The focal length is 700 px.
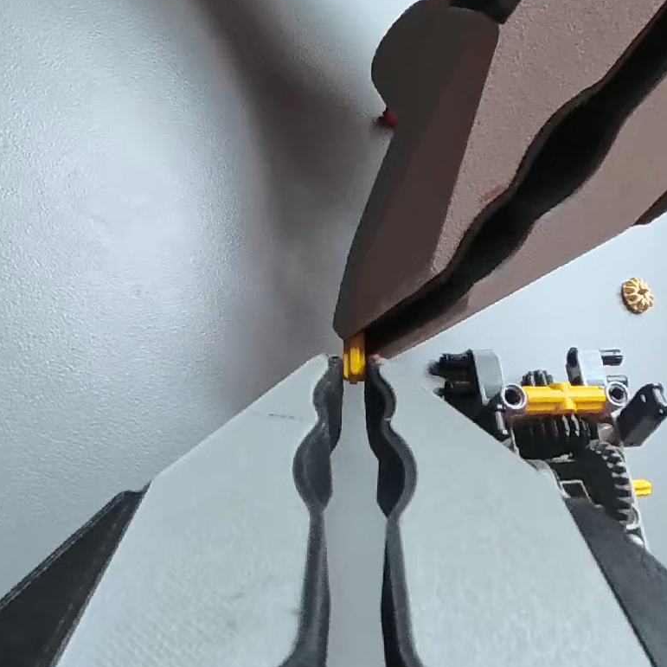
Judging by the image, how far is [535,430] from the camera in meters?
0.18

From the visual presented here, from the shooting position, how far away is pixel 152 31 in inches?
7.93

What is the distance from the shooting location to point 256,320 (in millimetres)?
179

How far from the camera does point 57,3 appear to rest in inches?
7.54

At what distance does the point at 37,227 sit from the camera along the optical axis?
0.16 m

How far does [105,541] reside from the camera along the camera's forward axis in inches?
3.38

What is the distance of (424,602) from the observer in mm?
75

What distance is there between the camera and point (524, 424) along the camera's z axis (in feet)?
0.61

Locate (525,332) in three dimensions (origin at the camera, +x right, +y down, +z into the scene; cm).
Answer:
(6.1, 0.2, 21.8)

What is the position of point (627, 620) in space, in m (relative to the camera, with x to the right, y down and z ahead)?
(0.033, 0.033, 0.072)

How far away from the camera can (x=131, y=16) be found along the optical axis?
200mm
